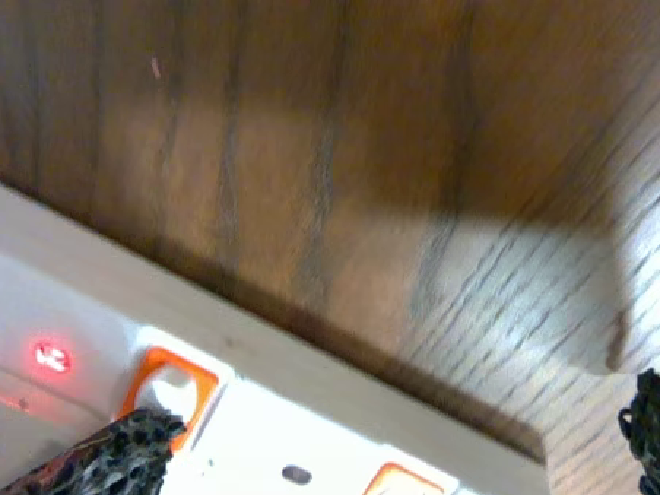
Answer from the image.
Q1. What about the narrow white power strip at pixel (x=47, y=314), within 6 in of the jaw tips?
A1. Yep

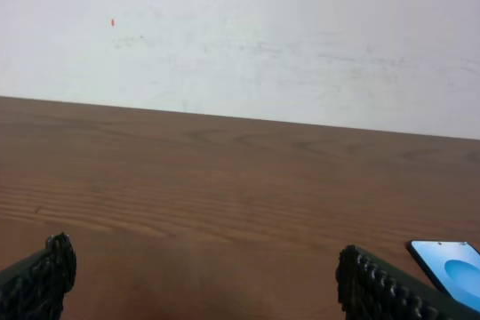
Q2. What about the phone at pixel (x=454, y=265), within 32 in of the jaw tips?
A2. Yep

